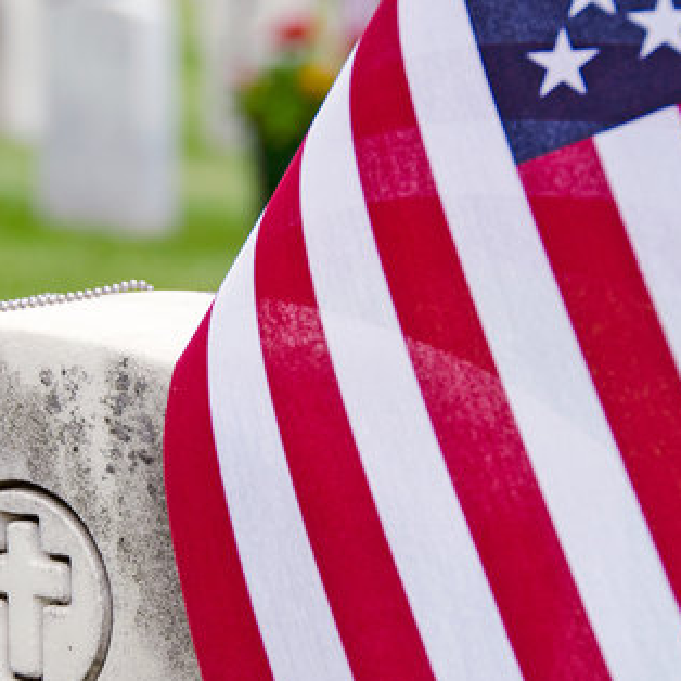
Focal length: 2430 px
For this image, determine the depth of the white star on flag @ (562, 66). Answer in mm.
678 millimetres
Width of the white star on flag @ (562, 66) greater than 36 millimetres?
no
